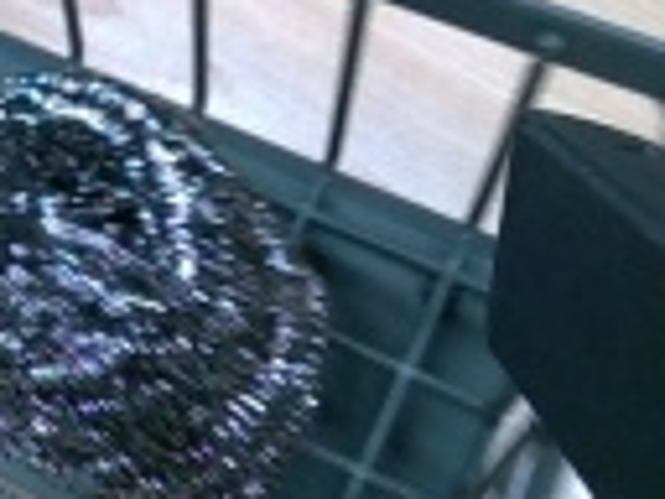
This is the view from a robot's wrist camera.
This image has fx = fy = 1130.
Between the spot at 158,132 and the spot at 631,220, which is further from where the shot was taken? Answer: The spot at 158,132
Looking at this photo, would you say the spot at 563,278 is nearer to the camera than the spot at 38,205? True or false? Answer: True
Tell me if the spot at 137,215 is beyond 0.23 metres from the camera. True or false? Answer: False
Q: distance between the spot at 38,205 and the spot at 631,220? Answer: 0.080 metres
